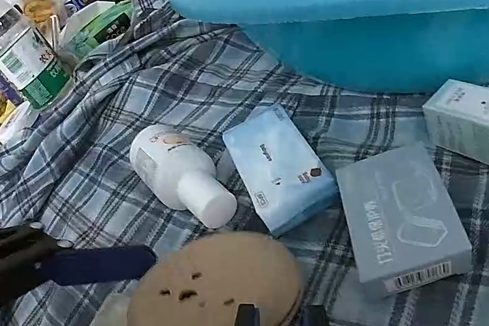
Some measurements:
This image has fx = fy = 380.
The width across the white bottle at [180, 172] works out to 4 cm.
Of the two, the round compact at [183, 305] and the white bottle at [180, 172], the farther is the white bottle.
